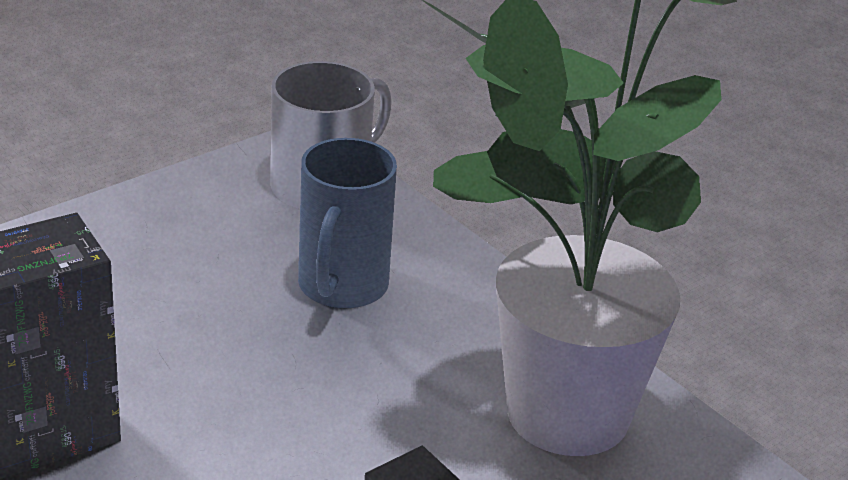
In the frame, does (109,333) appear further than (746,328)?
No

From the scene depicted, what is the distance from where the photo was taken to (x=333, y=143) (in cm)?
128.9

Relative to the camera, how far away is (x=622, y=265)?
3.833 ft

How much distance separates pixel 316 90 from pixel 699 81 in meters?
0.476

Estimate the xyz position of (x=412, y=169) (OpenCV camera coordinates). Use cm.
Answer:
(-2.2, -13.5, 308.1)

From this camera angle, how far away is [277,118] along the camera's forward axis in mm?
1376

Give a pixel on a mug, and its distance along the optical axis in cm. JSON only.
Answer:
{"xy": [319, 126], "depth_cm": 135.7}

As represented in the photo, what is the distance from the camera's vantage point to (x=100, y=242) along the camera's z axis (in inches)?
53.10

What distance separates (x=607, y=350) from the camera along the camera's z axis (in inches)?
43.01

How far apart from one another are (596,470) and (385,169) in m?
0.299

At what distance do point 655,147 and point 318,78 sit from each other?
48.1 cm

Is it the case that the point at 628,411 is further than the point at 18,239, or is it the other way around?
the point at 628,411

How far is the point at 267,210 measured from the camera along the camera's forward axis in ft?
4.605

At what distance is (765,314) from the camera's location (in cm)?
277.9

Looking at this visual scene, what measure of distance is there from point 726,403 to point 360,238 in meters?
1.446

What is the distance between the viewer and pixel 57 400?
3.616 feet

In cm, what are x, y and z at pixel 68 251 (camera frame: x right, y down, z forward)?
(-23.5, 0.8, 106.6)

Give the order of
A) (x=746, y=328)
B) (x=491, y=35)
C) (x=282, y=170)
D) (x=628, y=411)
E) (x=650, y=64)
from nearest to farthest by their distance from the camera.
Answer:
(x=491, y=35), (x=628, y=411), (x=282, y=170), (x=746, y=328), (x=650, y=64)
